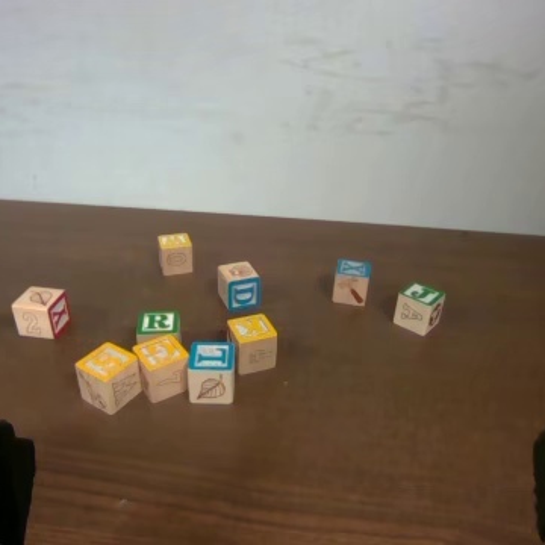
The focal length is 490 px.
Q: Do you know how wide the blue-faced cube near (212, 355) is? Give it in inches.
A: approximately 1.2 inches
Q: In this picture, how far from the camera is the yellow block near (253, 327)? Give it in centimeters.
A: approximately 36.9 centimeters
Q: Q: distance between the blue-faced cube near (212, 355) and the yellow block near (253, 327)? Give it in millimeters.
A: approximately 43 millimeters
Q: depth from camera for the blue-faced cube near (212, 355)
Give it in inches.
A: approximately 13.4 inches
